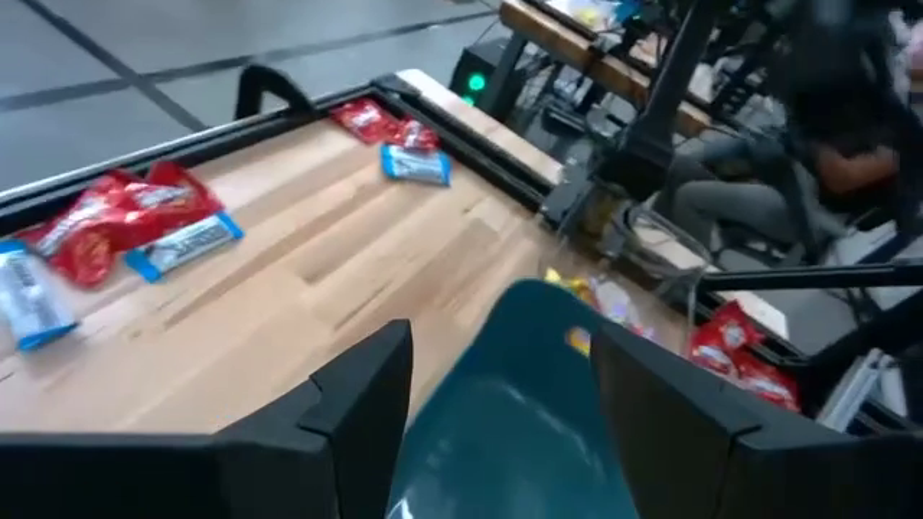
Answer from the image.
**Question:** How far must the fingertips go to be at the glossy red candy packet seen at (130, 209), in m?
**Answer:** 0.404

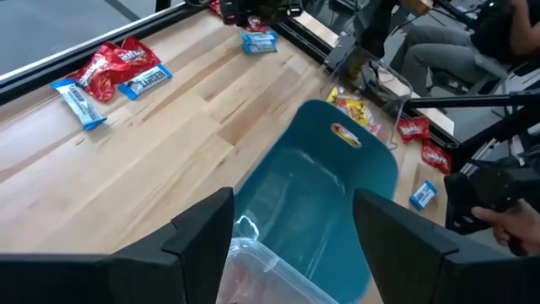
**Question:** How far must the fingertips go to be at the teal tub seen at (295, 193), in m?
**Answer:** 0.375

